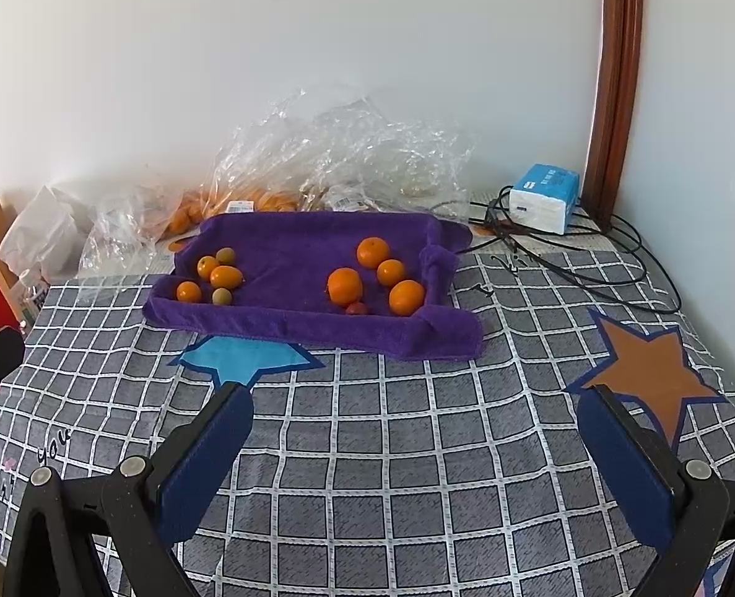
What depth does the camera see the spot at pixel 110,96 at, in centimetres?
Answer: 54.3 centimetres
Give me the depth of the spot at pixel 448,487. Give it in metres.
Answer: 0.256 metres
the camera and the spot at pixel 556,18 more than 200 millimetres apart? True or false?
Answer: true
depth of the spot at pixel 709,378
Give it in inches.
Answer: 11.1 inches
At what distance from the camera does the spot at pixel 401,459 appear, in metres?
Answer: 0.282 metres
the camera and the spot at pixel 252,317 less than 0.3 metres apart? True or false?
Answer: false
